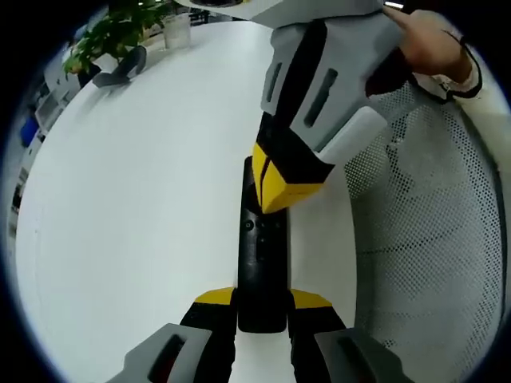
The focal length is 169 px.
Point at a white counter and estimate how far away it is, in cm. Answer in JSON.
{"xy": [143, 207], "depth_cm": 14.0}
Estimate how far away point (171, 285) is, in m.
0.12
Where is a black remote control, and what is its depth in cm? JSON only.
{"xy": [261, 267], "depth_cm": 11.8}
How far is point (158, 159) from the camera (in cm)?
16.1
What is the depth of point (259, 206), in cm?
13.3
